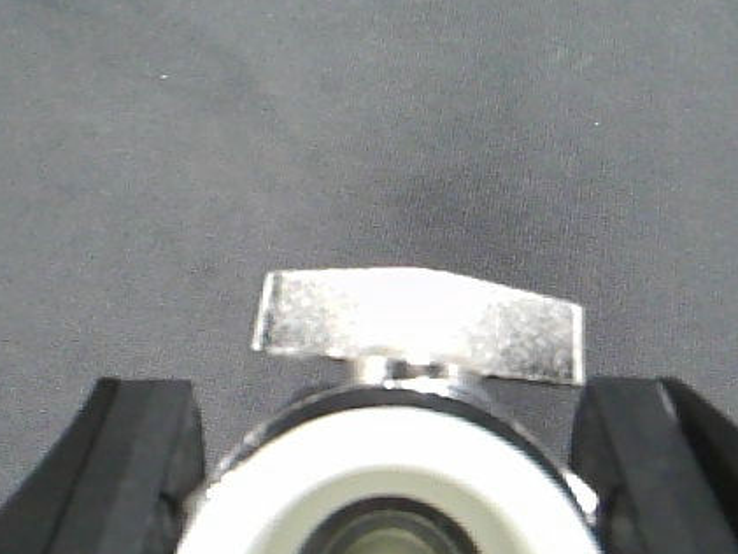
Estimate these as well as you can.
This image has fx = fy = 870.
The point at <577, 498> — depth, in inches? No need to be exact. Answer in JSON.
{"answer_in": 4}
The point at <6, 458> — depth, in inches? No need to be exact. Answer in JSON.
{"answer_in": 17}
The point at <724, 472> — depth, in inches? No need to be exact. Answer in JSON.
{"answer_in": 4}
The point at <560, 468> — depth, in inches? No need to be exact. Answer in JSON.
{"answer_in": 4}
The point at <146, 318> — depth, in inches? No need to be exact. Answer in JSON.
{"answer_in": 19}
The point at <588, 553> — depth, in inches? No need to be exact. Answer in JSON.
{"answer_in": 4}
